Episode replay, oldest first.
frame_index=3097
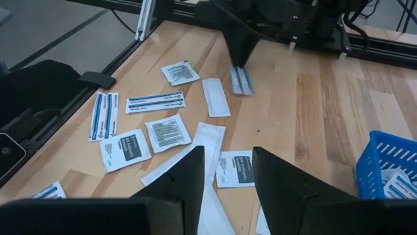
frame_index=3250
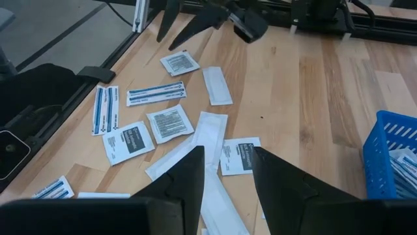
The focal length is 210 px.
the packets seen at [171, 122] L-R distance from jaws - left: 64 millimeters
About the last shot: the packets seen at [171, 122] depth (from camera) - 293 millimeters
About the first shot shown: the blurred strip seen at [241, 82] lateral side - right
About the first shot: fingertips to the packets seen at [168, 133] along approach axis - 172 millimeters
